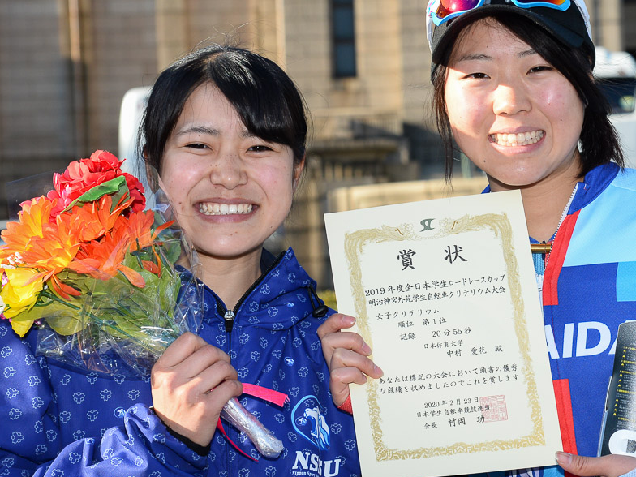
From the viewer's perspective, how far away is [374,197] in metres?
9.05

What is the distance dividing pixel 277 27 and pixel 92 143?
264 inches

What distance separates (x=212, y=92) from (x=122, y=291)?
586 millimetres

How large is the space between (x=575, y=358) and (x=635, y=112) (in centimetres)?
1244

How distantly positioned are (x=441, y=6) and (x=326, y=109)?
65.2 ft

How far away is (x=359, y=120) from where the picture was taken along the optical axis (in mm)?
19545

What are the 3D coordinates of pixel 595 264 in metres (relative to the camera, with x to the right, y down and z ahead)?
(0.69, 0.07, 2.00)

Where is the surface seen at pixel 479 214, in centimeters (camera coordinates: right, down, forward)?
(42, -6, 209)

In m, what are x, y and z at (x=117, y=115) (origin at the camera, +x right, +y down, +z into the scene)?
(-5.86, -3.61, 24.40)

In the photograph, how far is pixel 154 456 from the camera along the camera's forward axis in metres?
1.77

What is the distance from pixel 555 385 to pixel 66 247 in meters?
1.21

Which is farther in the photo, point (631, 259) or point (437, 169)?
point (437, 169)

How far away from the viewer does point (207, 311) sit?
221 cm

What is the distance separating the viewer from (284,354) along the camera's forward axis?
220 centimetres

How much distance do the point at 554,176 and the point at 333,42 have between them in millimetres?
19879

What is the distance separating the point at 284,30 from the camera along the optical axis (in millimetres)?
21310

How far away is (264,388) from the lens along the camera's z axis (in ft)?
6.68

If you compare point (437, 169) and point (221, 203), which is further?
point (437, 169)

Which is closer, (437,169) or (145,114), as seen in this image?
(145,114)

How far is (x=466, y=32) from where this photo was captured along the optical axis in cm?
214

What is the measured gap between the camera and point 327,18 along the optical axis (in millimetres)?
21059
